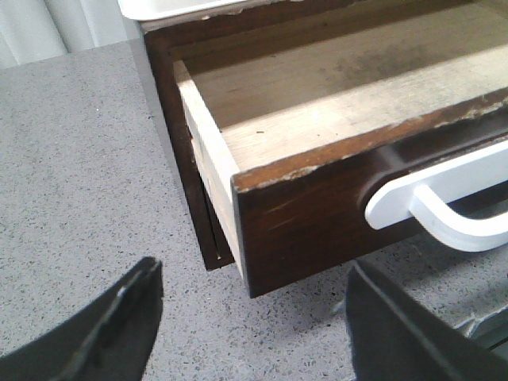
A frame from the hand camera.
Question: What's the straight-line gap from fingertip to the drawer at (313, 110), in inches?
Answer: 7.8

Question: What's the straight-line gap from fingertip to the white handle at (421, 194), in inches?
Answer: 3.4

